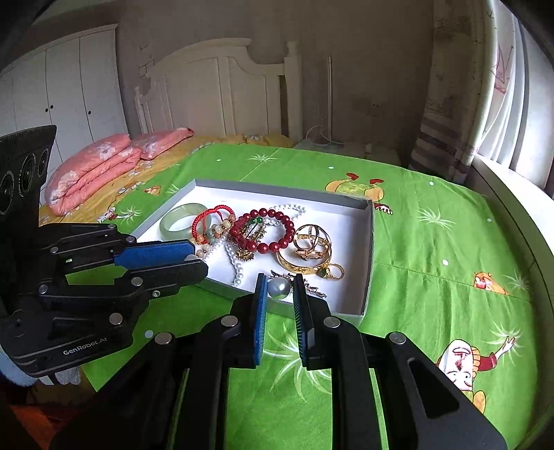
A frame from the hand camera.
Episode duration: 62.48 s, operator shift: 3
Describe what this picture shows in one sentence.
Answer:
Black robot grippers are working around a white tray of bracelets and other jewelry on a bed with a green patterned sheet.
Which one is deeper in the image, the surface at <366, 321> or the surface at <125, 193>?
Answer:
The surface at <125, 193>, I'd say.
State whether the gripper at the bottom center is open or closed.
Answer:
It is mostly closed, with a small gap between its fingertips.
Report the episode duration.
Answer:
The episode duration is 62.48 s.
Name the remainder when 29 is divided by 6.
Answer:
The remainder is 5.
